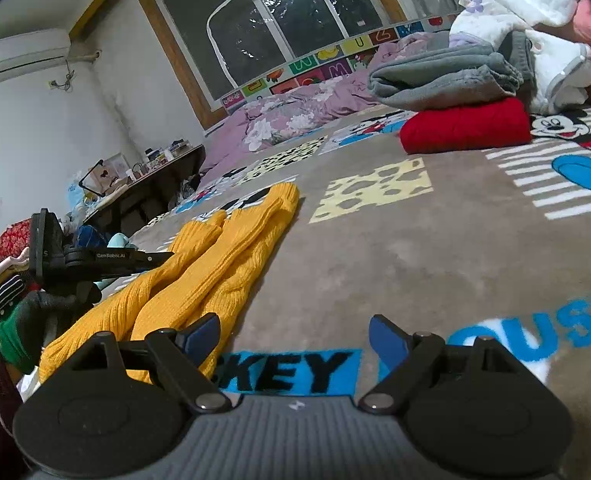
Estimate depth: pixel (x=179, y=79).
Around 1.77m.
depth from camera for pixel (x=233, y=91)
Somewhere near 1.72m.
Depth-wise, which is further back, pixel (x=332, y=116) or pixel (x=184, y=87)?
That's pixel (x=184, y=87).
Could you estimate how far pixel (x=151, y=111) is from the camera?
It's 1.94m away.
